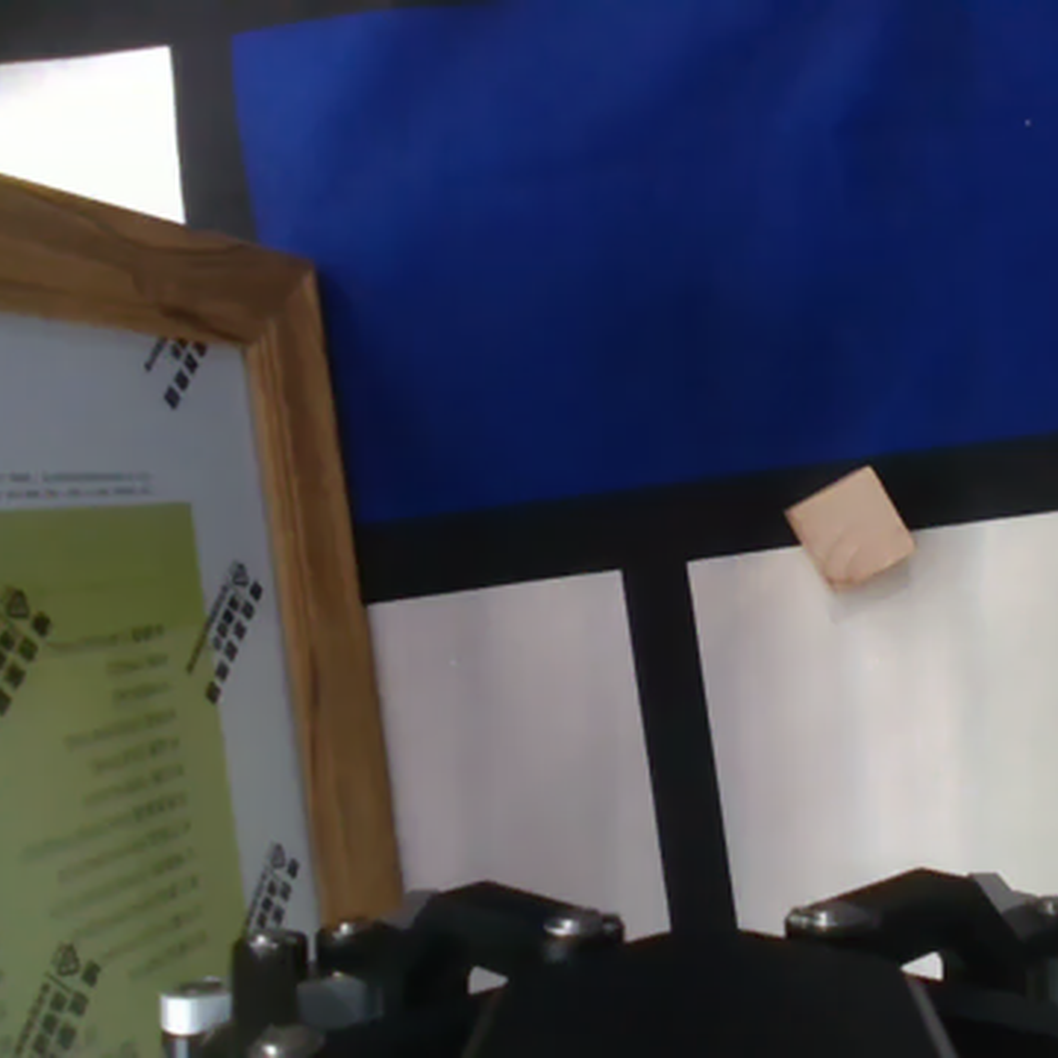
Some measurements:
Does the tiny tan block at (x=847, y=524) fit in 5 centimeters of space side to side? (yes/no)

yes

